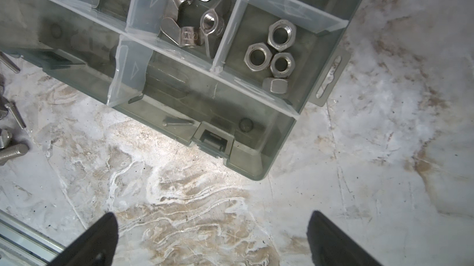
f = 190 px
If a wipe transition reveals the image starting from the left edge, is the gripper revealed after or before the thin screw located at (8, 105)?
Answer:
After
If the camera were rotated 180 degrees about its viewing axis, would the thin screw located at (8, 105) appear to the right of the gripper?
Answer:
Yes
